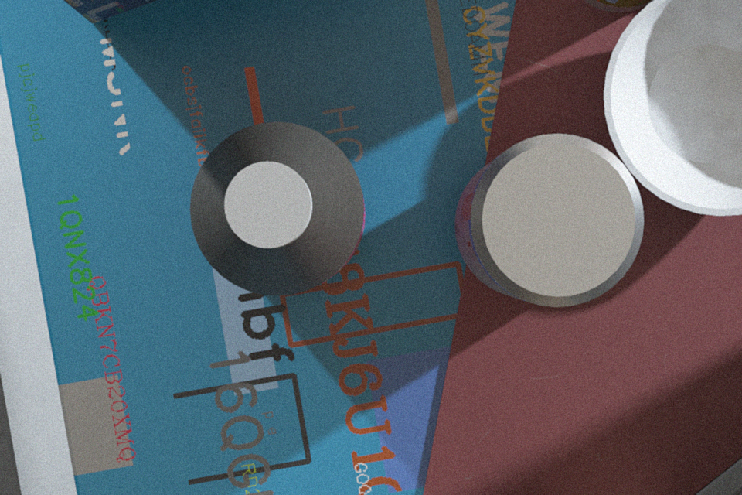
please estimate depth for the bottle @ (277,209) Answer: 54.2 centimeters
Relative to the camera, is the point at (30,59) nearer than the can @ (551,221)? Yes or no? Answer: no
How far away does the point at (541,268) sit from the point where this was shot? Answer: 59.2 centimeters
